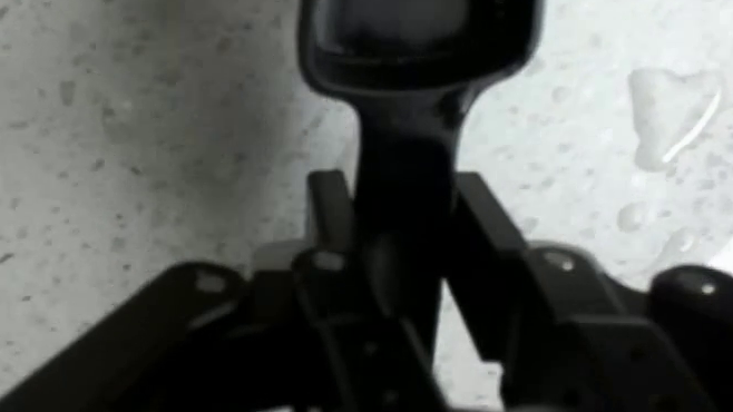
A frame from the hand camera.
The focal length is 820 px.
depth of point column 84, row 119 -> 16.3 centimetres.
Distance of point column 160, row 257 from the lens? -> 18.2 centimetres.
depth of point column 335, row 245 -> 13.6 centimetres.
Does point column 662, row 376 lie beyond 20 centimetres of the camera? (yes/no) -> No.
